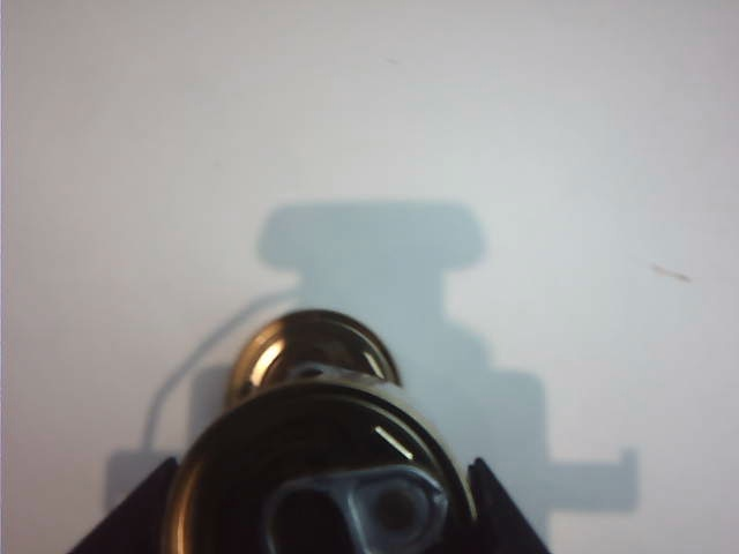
**Question:** Looking at this photo, what's the depth of pixel (647, 485)?
**Answer:** Maybe 7.0 inches.

**Question:** Looking at this photo, what's the depth of pixel (152, 254)?
**Answer:** Maybe 8.2 inches.

**Question:** Looking at this photo, what's the depth of pixel (24, 245)?
**Answer:** Maybe 8.4 inches.

**Question:** Looking at this photo, what's the depth of pixel (12, 164)?
**Answer:** Maybe 8.7 inches.

